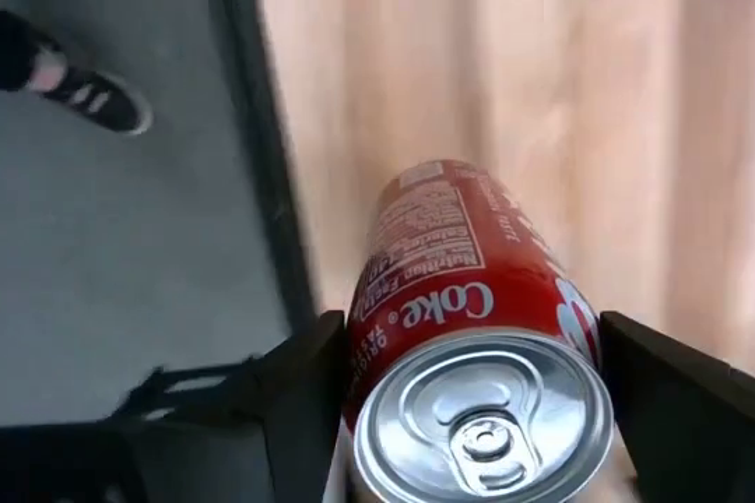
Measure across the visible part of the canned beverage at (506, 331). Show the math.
Actual size ≈ 5.1 cm
Endpoints: (348, 331), (596, 331)
Apparent size = 596 - 348 = 248 px
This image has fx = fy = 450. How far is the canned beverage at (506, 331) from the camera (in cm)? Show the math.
Depth = focal length × actual size / apparent size = 450 × 5.1 / 248 = 9.3 cm
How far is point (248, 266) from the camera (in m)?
1.030
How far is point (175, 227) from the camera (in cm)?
98.9
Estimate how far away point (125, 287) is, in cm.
102.3
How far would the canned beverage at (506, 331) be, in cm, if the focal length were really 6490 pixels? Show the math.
Depth = focal length × actual size / apparent size = 6490 × 5.1 / 248 = 133.5 cm
